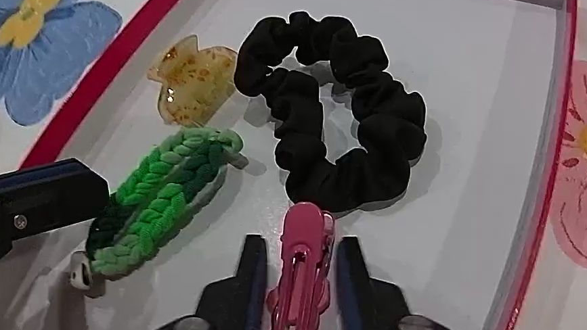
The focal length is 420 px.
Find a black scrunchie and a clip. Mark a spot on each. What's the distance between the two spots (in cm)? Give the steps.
Black scrunchie: at (390, 117), depth ≈ 13.9 cm
Clip: at (296, 303), depth ≈ 12.1 cm
Gap in the image plane ≈ 6.6 cm
Depth gap = 13.9 − 12.1 = 1.8 cm
Total distance = √(gap in the image plane² + depth gap²) = √(6.6² + 1.8²) = 6.8 cm
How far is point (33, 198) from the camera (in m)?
0.124
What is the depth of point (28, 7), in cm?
31.2
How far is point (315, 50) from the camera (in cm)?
16.5
